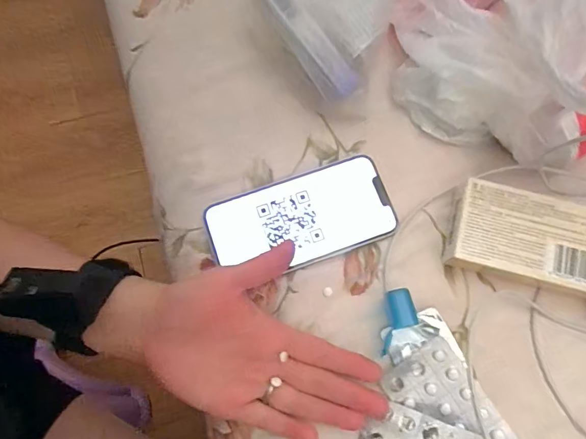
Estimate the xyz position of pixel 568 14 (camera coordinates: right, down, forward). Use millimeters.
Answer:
(181, -135, 256)

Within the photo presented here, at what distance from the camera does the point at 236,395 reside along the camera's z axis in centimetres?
27.3

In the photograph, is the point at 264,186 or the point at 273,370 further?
the point at 264,186

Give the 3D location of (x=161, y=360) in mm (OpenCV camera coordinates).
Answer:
(-91, 98, 276)

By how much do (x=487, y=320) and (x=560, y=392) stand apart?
0.230ft

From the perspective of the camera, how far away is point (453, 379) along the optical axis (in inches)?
10.64

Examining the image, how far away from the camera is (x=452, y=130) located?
1.070 ft

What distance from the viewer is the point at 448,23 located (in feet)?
1.032

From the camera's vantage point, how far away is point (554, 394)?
28.3 cm

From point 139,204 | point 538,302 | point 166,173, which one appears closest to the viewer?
point 538,302

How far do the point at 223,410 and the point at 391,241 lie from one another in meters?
0.174

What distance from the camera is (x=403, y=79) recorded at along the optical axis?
34.0 centimetres

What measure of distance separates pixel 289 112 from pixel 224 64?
0.085 m

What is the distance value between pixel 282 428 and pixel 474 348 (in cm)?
15.0

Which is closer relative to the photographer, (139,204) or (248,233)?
(248,233)

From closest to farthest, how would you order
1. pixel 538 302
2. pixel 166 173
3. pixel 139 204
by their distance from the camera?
pixel 538 302 < pixel 166 173 < pixel 139 204

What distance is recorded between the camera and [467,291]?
0.300m

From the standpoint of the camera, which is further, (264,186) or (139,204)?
(139,204)

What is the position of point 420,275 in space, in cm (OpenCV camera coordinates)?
(9.9, 4.4, 30.5)

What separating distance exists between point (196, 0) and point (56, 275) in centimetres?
28.0

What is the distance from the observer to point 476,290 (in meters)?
0.300

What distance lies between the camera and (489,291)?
300 millimetres

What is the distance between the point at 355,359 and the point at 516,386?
12.1cm
